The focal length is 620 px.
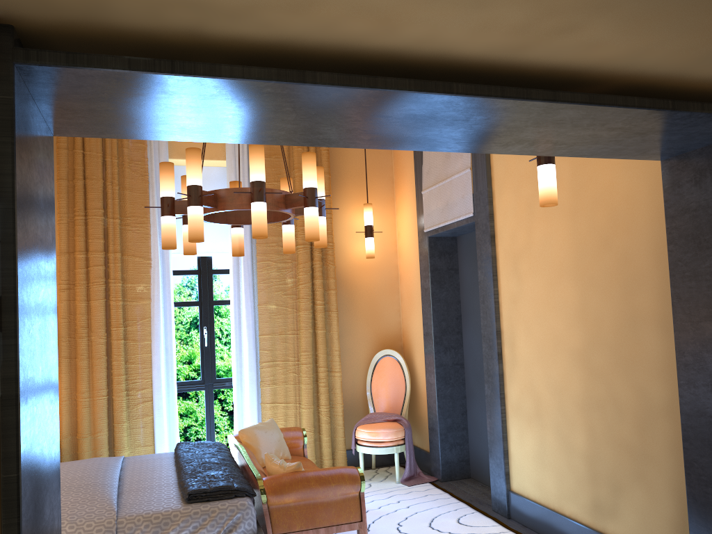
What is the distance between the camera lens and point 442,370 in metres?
5.46

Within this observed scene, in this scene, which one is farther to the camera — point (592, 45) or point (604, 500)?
point (604, 500)

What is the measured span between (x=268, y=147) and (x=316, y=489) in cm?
340

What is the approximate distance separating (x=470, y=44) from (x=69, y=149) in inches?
179

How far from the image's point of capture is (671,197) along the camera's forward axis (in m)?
2.68

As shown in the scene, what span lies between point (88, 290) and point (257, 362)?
159cm

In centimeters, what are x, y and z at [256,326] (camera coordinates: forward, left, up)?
(573, 92, -43)

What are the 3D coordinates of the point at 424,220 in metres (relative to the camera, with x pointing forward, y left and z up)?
(5.53, -0.61, 0.54)

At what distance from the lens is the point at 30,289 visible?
5.05 ft

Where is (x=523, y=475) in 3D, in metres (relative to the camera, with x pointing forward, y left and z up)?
(4.24, -1.15, -1.35)

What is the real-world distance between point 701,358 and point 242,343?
3.97 meters

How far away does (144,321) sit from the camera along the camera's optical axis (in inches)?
210

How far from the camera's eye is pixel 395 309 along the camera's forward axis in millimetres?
6230

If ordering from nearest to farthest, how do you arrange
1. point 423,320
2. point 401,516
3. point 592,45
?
point 592,45 → point 401,516 → point 423,320

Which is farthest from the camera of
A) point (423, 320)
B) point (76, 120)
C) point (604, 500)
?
point (423, 320)

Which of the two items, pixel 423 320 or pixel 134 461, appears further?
pixel 423 320

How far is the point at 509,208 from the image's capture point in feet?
14.1

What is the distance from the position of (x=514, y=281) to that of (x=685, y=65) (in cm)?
249

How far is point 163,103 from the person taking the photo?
172 centimetres

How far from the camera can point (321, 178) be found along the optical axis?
406 cm

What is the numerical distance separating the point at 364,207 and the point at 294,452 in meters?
2.39

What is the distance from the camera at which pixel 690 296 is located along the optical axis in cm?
260

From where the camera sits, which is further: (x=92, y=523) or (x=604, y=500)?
(x=604, y=500)
